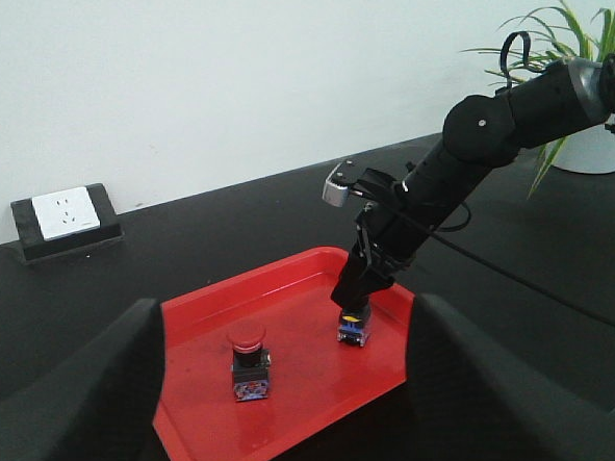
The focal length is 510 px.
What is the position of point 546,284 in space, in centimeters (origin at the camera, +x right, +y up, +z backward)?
(32.0, -7.2, -71.4)

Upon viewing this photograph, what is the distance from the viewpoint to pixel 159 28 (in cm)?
84.0

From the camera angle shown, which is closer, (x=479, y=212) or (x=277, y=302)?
(x=277, y=302)

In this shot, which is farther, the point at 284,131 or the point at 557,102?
the point at 284,131

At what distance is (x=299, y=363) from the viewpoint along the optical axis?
57.3 centimetres

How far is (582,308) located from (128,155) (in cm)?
73.1

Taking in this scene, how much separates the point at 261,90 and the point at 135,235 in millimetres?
374

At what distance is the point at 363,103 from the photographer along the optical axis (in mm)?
1163

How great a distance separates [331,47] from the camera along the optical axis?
3.439 feet

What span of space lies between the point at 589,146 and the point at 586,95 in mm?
681

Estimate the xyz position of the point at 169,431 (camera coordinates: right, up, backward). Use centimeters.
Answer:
(-12.0, -17.4, -45.8)

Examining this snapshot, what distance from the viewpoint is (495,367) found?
0.089m

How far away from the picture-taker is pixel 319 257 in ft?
2.399

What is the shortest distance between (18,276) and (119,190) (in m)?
0.234

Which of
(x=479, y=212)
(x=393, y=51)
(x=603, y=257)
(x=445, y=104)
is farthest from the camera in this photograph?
(x=445, y=104)

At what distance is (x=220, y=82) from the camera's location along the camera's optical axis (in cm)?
94.4

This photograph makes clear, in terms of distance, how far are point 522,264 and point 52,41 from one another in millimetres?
769

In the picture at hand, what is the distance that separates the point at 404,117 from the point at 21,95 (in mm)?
832

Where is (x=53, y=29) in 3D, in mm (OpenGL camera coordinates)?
(-381, 302, -754)

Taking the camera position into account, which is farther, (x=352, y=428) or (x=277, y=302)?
(x=277, y=302)

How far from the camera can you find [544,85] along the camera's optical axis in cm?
43.2

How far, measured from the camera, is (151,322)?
0.106 meters

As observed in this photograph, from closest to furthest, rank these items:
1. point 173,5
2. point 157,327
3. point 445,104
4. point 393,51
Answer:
1. point 157,327
2. point 173,5
3. point 393,51
4. point 445,104
